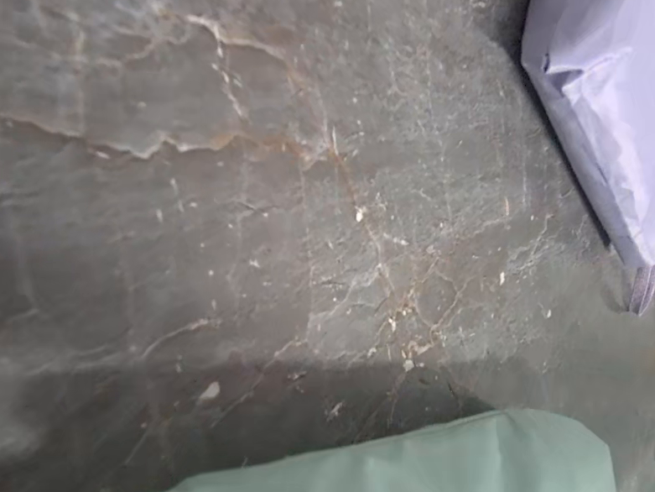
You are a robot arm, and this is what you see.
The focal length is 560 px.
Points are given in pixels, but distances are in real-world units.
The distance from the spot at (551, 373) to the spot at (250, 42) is 21 centimeters.
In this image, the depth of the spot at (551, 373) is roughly 26 centimeters.
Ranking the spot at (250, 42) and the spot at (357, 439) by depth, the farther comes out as the spot at (357, 439).
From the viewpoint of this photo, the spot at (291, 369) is 13 centimeters away.
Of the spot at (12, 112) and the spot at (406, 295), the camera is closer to the spot at (12, 112).
